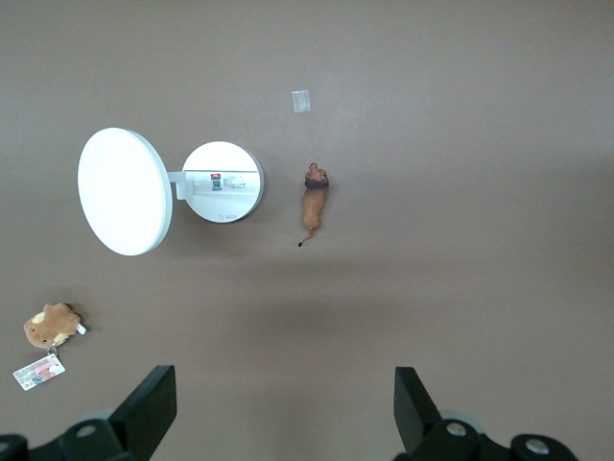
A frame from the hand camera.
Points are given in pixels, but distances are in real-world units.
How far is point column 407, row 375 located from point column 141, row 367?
61.5 centimetres
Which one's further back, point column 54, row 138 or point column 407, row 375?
Point column 54, row 138
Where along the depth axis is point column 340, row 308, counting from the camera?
59.6 centimetres
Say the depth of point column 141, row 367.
63.1 centimetres
